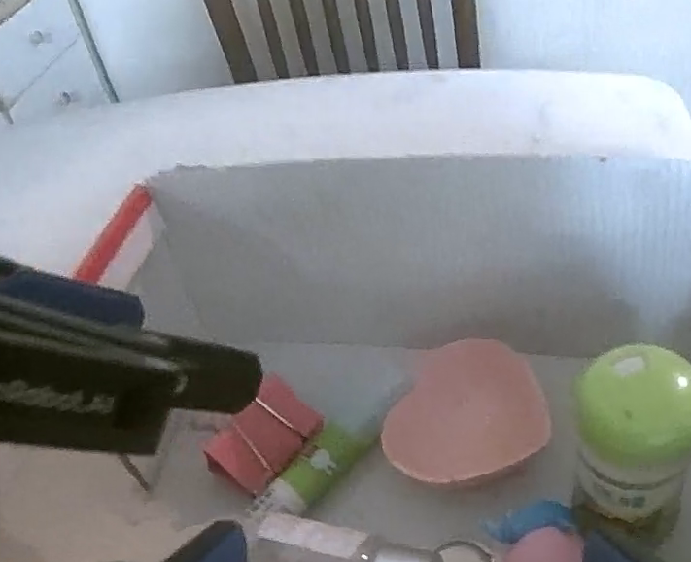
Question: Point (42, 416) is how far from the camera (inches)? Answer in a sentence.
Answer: In camera coordinates, point (42, 416) has a depth of 4.9in.

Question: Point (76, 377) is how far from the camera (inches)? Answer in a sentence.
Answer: In camera coordinates, point (76, 377) has a depth of 5.1in.

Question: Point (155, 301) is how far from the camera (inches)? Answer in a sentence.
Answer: In camera coordinates, point (155, 301) has a depth of 13.4in.

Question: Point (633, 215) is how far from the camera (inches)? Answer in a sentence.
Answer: In camera coordinates, point (633, 215) has a depth of 10.9in.

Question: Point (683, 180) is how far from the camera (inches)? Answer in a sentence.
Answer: In camera coordinates, point (683, 180) has a depth of 10.1in.

